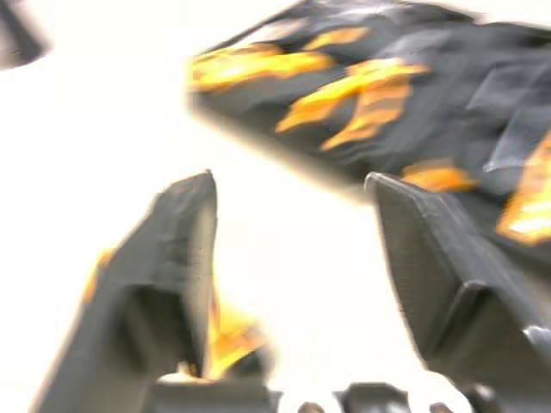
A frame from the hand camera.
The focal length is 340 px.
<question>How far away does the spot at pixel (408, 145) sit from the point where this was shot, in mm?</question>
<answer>218</answer>
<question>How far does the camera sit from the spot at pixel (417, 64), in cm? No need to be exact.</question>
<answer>26</answer>
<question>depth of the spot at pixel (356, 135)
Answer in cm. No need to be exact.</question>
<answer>23</answer>
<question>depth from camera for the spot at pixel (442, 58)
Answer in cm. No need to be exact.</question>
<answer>27</answer>
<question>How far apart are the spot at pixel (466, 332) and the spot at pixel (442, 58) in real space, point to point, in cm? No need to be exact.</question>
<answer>27</answer>
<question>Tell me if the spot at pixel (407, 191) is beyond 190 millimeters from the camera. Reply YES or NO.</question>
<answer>NO.</answer>
